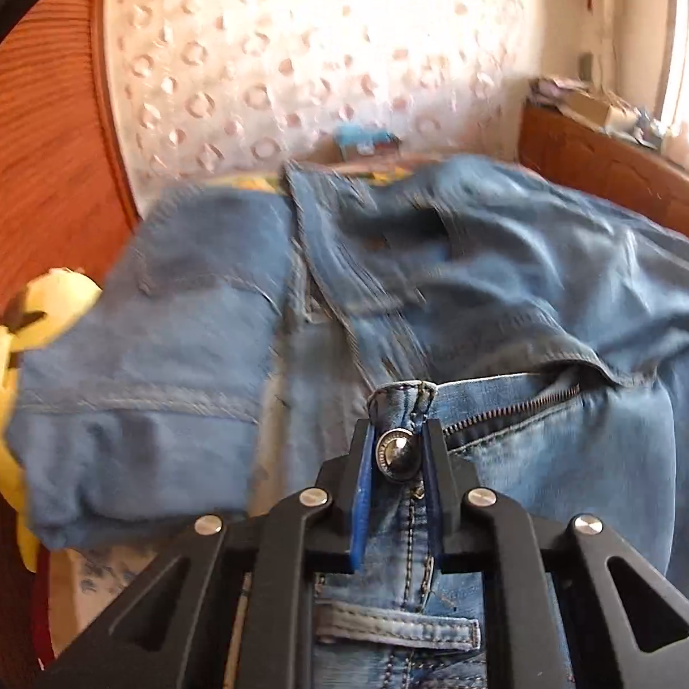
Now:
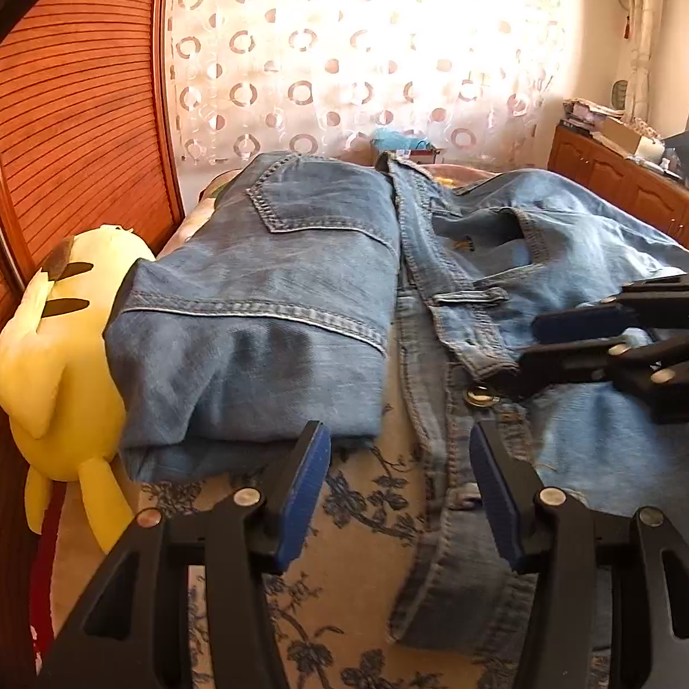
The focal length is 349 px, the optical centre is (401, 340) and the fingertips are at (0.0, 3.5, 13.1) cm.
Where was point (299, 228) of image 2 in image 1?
[167, 287]
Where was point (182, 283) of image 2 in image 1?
[55, 375]
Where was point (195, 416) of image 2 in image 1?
[83, 500]
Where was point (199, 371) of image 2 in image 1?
[67, 464]
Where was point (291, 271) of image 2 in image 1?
[140, 347]
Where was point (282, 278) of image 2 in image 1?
[132, 358]
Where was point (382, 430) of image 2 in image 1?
[251, 502]
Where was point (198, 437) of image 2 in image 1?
[93, 515]
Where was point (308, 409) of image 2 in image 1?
[164, 492]
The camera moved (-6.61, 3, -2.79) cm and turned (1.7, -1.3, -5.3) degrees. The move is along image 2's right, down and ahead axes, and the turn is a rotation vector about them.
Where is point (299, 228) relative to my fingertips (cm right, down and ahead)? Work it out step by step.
Match in image 1: (167, 287)
Lens distortion: too large to triangulate
Estimated depth ≈ 20.0 cm
Right of the camera ≈ -6.3 cm
Down from the camera ≈ -6.9 cm
Offset = (right, down, depth) - fingertips = (-6.3, -6.9, 20.0) - (0.0, 3.5, 13.1) = (-6.3, -10.4, 6.9) cm
Between the fingers? no
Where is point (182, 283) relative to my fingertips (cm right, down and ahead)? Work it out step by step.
Match in image 1: (55, 375)
Lens distortion: too large to triangulate
Estimated depth ≈ 13.3 cm
Right of the camera ≈ -9.9 cm
Down from the camera ≈ -2.5 cm
Offset = (right, down, depth) - fingertips = (-9.9, -2.5, 13.3) - (0.0, 3.5, 13.1) = (-9.9, -6.0, 0.2) cm
Between the fingers? no
